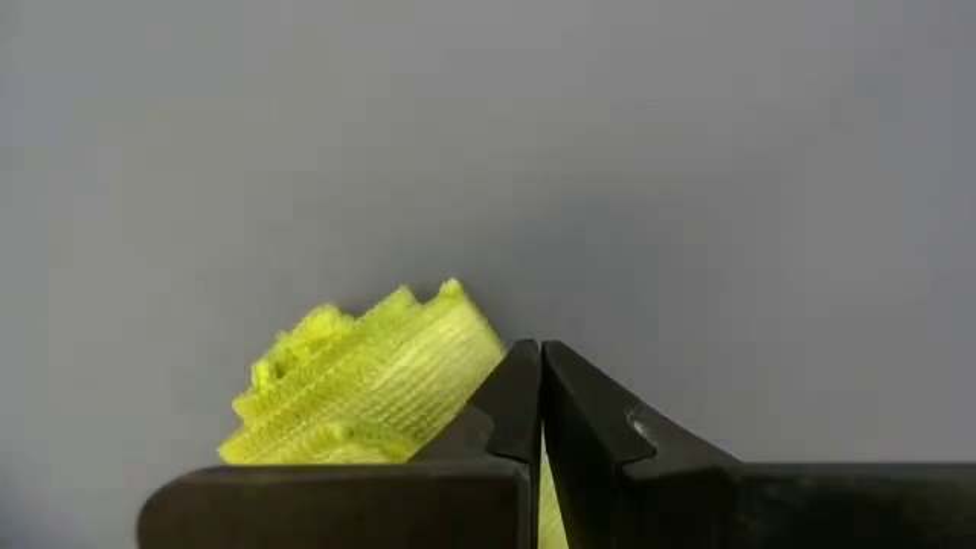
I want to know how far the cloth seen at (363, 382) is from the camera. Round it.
5 inches
